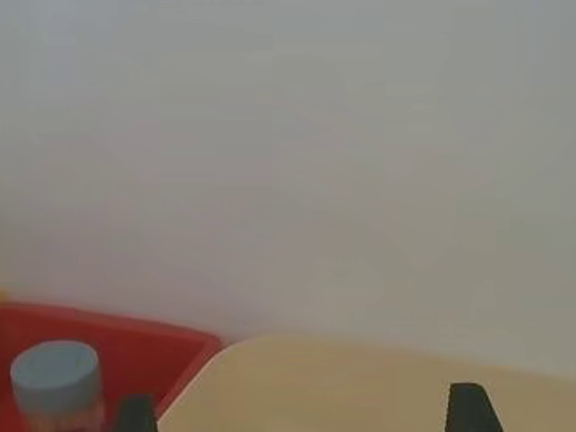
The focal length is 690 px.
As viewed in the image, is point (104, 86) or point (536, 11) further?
point (104, 86)

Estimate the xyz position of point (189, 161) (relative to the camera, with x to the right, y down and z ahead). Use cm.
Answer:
(-6.3, -3.4, 44.2)

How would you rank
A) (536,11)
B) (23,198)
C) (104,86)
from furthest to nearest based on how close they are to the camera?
(23,198) → (104,86) → (536,11)

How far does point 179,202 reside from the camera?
458 millimetres

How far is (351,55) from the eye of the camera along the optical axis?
38.2cm

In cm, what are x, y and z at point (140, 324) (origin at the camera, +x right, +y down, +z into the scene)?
(-9.9, 7.3, 45.7)

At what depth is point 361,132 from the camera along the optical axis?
395mm

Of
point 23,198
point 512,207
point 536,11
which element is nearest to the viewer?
point 536,11

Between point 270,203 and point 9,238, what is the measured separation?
20.1 centimetres

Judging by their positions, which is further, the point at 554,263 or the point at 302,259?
the point at 302,259

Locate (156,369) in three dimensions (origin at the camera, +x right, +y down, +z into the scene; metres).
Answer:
(-0.088, 0.103, 0.451)

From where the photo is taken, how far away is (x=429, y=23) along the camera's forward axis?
361 millimetres

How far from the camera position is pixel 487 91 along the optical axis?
1.190 feet

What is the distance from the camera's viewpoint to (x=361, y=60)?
1.250 ft

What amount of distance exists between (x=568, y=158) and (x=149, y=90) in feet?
0.804

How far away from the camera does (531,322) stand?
398 mm

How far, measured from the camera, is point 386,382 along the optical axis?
420 millimetres

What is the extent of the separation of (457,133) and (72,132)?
0.805 ft

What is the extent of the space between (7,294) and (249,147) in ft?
0.744

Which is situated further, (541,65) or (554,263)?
(554,263)

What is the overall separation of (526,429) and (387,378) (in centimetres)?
9.0

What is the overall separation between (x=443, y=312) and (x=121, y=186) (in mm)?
224

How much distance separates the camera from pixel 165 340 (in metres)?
0.443
